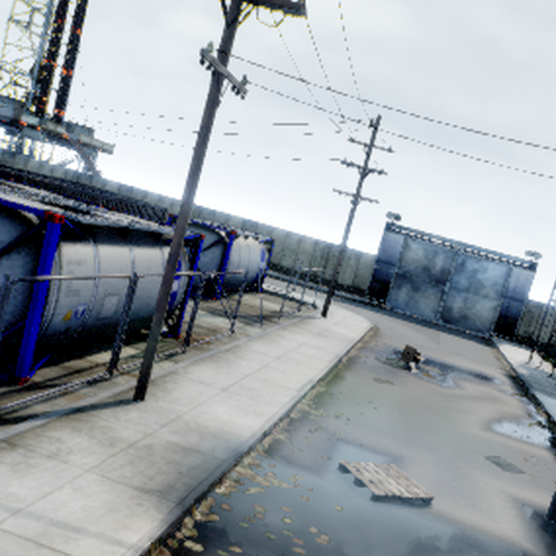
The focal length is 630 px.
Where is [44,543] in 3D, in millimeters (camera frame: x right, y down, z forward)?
(-2455, 2831, 6617)

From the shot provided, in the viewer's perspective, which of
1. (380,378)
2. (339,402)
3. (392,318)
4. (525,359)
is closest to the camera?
(339,402)

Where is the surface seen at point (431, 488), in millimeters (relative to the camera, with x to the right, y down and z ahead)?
(2974, 4090, 11630)

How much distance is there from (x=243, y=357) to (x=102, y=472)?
9.20m

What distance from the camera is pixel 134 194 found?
5284 centimetres

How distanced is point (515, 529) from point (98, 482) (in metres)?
7.24

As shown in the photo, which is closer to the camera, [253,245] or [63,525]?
[63,525]

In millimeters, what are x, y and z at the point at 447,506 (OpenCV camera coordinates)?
(3091, 4181, 10941)

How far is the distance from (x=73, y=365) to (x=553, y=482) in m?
11.1

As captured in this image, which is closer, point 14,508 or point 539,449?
point 14,508

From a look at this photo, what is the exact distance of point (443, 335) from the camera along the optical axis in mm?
39074

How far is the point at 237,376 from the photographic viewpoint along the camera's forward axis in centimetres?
1536

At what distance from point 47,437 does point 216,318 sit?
1349 cm

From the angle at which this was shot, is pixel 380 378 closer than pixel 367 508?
No

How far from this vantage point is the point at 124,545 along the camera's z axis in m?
6.93

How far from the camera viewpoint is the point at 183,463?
950 centimetres

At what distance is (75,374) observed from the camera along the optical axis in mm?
12376

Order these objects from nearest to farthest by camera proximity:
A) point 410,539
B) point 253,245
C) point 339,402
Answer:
point 410,539 < point 339,402 < point 253,245

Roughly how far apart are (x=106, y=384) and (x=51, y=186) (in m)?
14.4

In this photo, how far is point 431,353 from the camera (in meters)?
29.8

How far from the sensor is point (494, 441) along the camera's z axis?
53.6 ft

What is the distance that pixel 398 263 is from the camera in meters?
47.6

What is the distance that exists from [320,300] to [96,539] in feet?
104
